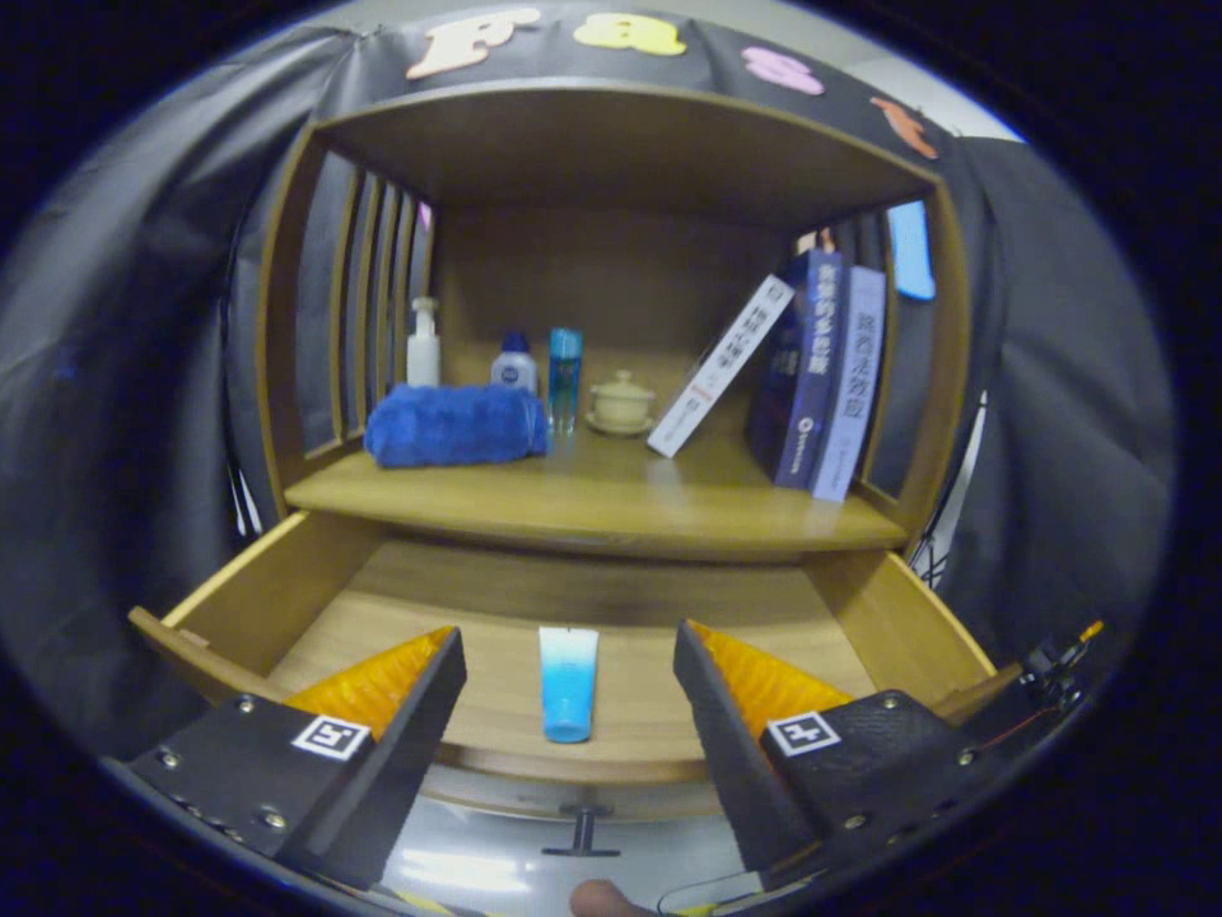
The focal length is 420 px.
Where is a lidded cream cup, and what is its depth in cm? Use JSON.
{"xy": [623, 400], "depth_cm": 51.2}
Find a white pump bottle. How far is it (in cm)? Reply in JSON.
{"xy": [423, 344], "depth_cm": 49.2}
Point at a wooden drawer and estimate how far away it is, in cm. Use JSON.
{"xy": [261, 597], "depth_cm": 23.5}
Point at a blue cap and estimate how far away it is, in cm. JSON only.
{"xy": [516, 341], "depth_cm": 53.5}
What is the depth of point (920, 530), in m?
0.269
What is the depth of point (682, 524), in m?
0.307
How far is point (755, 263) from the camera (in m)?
0.510
